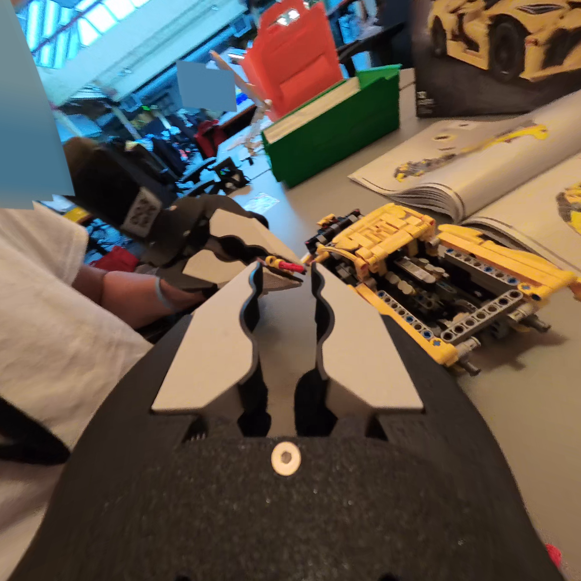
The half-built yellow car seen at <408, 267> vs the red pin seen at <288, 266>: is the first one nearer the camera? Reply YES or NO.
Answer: NO.
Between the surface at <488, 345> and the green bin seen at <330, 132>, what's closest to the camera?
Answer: The surface at <488, 345>.
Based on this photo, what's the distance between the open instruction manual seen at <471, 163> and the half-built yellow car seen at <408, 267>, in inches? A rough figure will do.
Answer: Approximately 6 inches.
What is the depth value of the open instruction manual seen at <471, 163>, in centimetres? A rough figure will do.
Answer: Approximately 26 centimetres.
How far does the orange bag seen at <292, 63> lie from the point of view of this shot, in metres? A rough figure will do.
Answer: Approximately 0.84 metres.
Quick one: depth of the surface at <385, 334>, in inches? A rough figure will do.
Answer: Approximately 3 inches.
